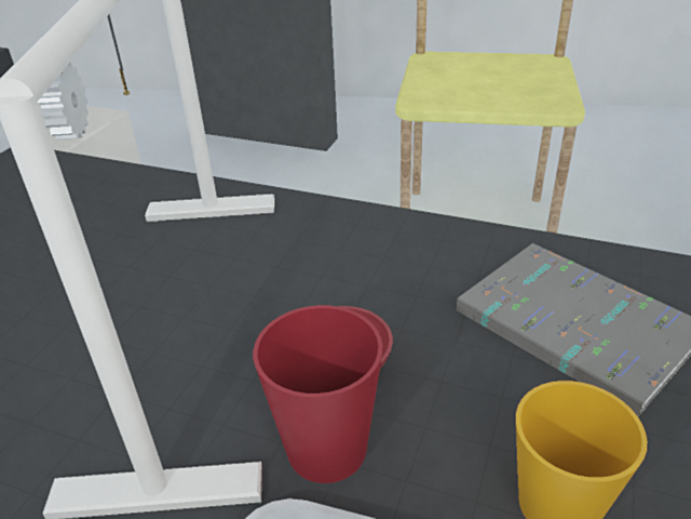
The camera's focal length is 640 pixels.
Which is nearest the camera out of the spot at pixel <477, 247> and the cup located at <321, 366>? Answer: the cup located at <321, 366>
Estimate how far from the lens the book located at <583, 324> is. [millimetres] Answer: around 604 millimetres
How long would a straight line from the spot at pixel <365, 464> to the gear located at <66, 105> be? [millimetres] Answer: around 337 millimetres
Compute the depth difference, the spot at pixel <106, 125> minus the spot at pixel <631, 278>. [millimetres] Answer: around 688 millimetres
Length of the straight line joining the cup located at <321, 366> and the book located at <583, 324>? [millimetres] Answer: around 261 millimetres
